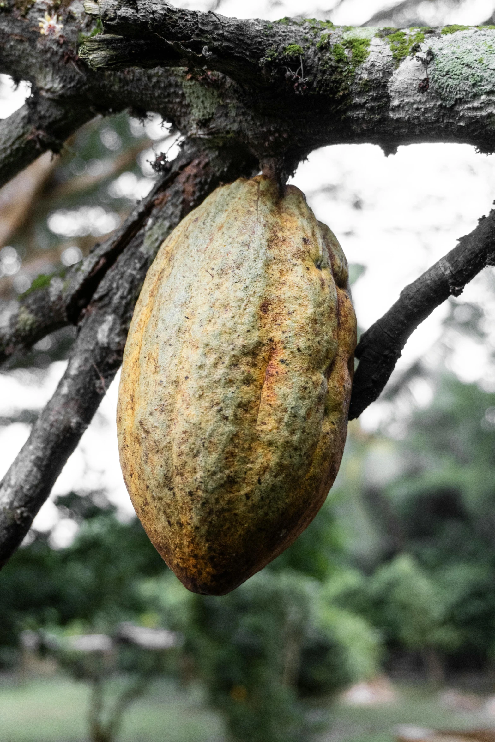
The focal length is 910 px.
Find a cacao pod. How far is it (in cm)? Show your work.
Position in the image: (236, 384)
Endpoints: (209, 594), (266, 179)
Span in pixels = √((266 - 209)² + (594 - 179)²) = 419 px
Physical span ≈ 17.5 cm
Depth = focal length × physical span / span in pixels = 910 × 17.5 / 419 = 38.0 cm
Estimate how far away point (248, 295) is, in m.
0.381
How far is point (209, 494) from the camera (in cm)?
36.4
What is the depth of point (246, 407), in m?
0.373
